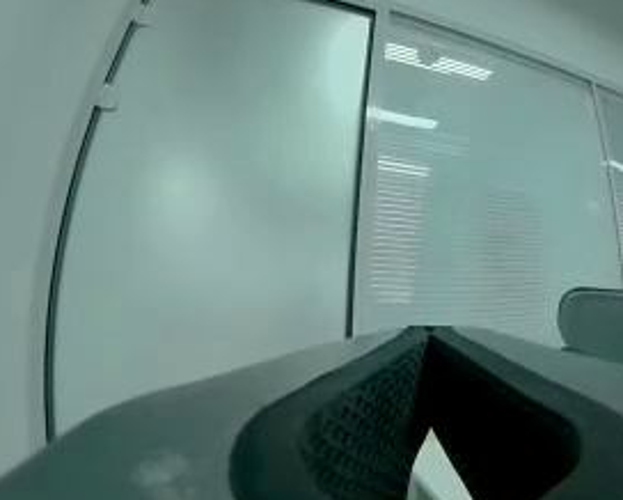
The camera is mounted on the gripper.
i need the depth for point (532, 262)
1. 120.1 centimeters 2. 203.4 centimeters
1
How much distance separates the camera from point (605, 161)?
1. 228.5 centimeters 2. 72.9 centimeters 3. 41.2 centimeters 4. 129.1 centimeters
4
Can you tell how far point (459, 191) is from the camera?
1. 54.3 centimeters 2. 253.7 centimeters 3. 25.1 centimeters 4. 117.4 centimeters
4
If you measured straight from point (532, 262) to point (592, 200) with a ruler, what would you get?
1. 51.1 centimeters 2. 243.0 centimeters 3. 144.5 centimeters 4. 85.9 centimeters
1
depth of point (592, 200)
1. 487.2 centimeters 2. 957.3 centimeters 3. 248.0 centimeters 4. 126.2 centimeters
4
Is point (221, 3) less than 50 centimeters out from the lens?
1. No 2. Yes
1
